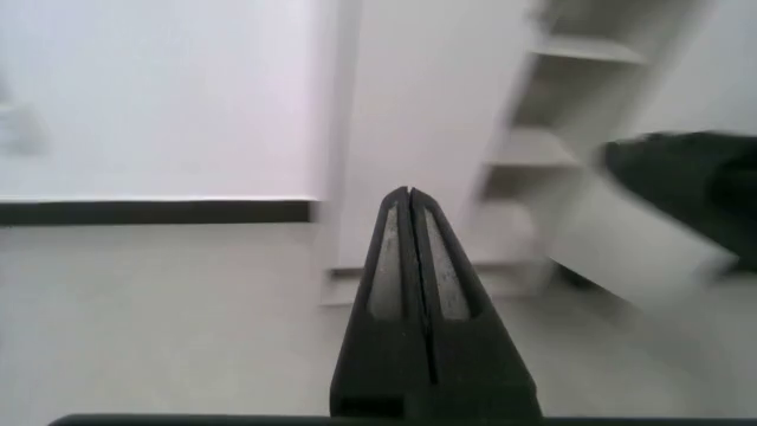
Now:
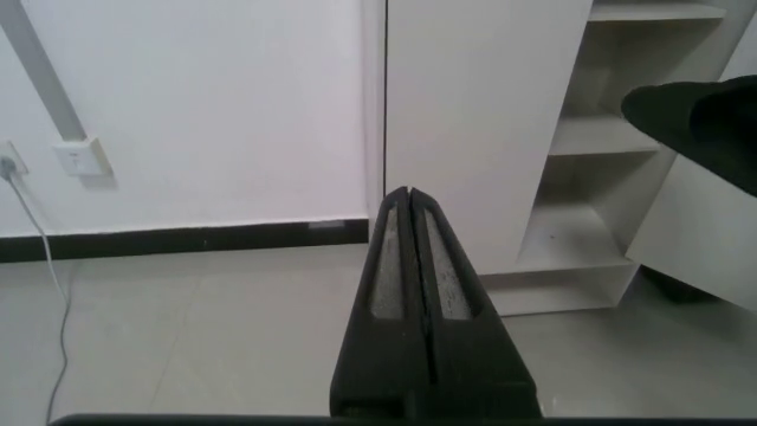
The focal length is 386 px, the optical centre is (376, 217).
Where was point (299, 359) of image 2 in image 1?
[245, 338]
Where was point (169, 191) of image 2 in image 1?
[107, 163]
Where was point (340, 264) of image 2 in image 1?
[287, 244]
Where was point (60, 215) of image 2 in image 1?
out of view
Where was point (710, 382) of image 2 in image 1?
[596, 360]
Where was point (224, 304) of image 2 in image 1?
[168, 282]
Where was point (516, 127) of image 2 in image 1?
[462, 146]
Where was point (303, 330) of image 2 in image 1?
[249, 310]
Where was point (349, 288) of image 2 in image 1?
[295, 269]
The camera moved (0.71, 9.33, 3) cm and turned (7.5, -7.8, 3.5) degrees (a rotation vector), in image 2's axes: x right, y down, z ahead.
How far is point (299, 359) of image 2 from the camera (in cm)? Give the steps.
Same point in image 1: (245, 338)
Lens distortion: small
Without the rotation = (245, 338) rotated by (-7.5, 7.8, -3.5) degrees = (305, 397)
Parallax in y = 397 − 359 = 38 px
Pixels from centre = 397 − 217 = 180 px
Depth = (focal length × move down − pixels from centre × move ahead) ÷ parallax = (386 × 9.33 − 180 × 3) ÷ 38 = (3601.38 − 540) ÷ 38 = 3061.38 ÷ 38 = 80.6 cm
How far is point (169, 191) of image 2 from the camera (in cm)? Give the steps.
Same point in image 1: (107, 163)
Lens distortion: small
Without the rotation = (107, 163) rotated by (-7.5, 7.8, -3.5) degrees = (179, 230)
Parallax in y = 230 − 191 = 39 px
Pixels from centre = 230 − 217 = 13 px
Depth = (focal length × move down − pixels from centre × move ahead) ÷ parallax = (386 × 9.33 − 13 × 3) ÷ 39 = (3601.38 − 39) ÷ 39 = 3562.38 ÷ 39 = 91.3 cm
